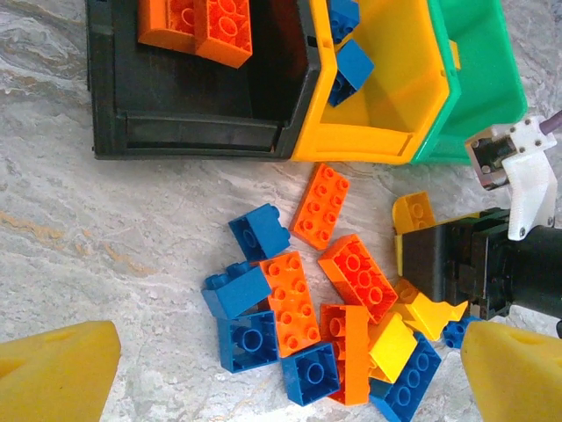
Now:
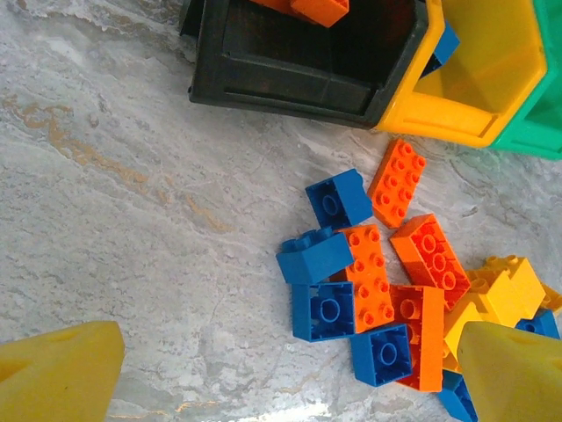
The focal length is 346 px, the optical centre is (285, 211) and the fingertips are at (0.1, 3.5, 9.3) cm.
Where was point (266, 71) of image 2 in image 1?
[167, 124]
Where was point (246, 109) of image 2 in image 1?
[154, 159]
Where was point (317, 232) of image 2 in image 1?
[236, 267]
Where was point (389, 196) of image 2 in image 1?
[312, 221]
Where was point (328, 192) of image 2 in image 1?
[246, 228]
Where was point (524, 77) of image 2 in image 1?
[431, 99]
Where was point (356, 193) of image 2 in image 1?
[271, 227]
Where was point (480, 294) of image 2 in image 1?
[407, 305]
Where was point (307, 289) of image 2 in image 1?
[227, 324]
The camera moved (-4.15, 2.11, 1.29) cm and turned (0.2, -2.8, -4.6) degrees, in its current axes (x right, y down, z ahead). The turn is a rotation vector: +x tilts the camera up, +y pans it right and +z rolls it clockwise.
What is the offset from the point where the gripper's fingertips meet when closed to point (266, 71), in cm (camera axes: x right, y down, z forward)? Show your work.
Same point in image 1: (167, 124)
Lens distortion: small
With the camera's turn undone = (167, 124) rotated by (-0.2, 2.8, 4.6) degrees = (193, 118)
Parallax in x = 193 - 266 = -73 px
Pixels from centre = 193 - 285 = -92 px
Depth = (focal length · move right - pixels from centre · move ahead) / parallax = (346 · (-4.15) - (-92) · 1.29) / (-73) = (-1435.9 - (-118.68)) / (-73) = -1317.22 / (-73) = 18.0 cm
Right of the camera = (x - centre x) · depth / focal length = (266 - 285) · 18.0 / 346 = -1.0 cm
Down from the camera = (y - centre y) · depth / focal length = (71 - 211) · 18.0 / 346 = -7.3 cm
Offset = (right, down, depth) - fingertips = (-1.0, -7.3, 18.0) - (0.1, 3.5, 9.3) = (-1.1, -10.8, 8.7) cm
Is that point where the fingertips would close? no
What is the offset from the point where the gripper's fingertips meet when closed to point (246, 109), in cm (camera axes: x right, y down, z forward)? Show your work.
Same point in image 1: (154, 159)
Lens distortion: small
With the camera's turn undone = (154, 159) rotated by (-0.2, 2.8, 4.6) degrees = (177, 152)
Parallax in x = 177 - 246 = -69 px
Pixels from centre = 177 - 285 = -108 px
Depth = (focal length · move right - pixels from centre · move ahead) / parallax = (346 · (-4.15) - (-108) · 1.29) / (-69) = (-1435.9 - (-139.32)) / (-69) = -1296.58 / (-69) = 18.8 cm
Right of the camera = (x - centre x) · depth / focal length = (246 - 285) · 18.8 / 346 = -2.1 cm
Down from the camera = (y - centre y) · depth / focal length = (109 - 211) · 18.8 / 346 = -5.5 cm
Offset = (right, down, depth) - fingertips = (-2.1, -5.5, 18.8) - (0.1, 3.5, 9.3) = (-2.2, -9.0, 9.5) cm
Is that point where the fingertips would close? no
